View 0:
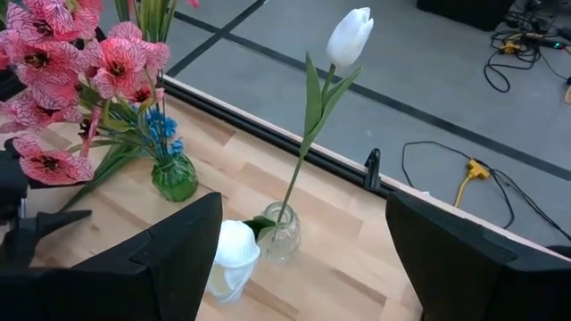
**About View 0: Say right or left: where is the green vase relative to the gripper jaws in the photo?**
Left.

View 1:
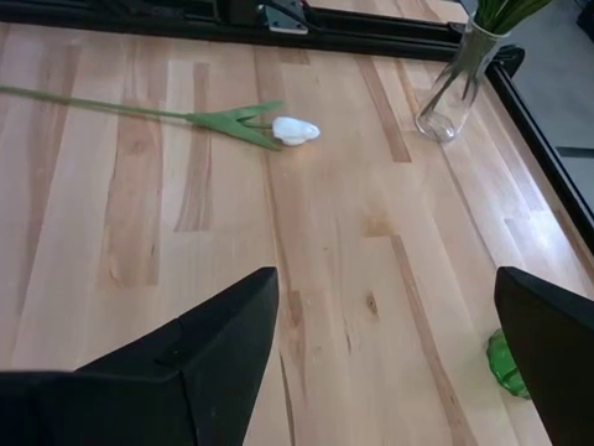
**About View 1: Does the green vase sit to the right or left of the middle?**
Right.

